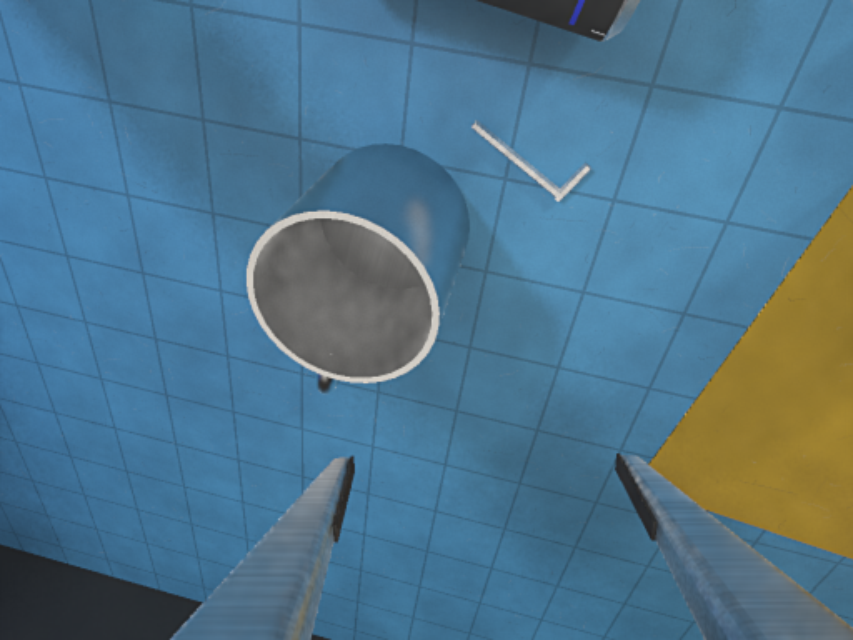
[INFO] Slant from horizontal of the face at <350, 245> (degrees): 0°
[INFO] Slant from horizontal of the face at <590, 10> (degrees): 45°
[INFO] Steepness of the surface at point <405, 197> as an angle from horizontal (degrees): 90°
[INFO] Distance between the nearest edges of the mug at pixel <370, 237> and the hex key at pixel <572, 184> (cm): 2.4cm
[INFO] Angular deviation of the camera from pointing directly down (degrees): 36°
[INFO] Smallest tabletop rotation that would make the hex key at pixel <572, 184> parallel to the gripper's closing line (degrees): 37°
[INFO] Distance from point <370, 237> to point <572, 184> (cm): 10.8cm
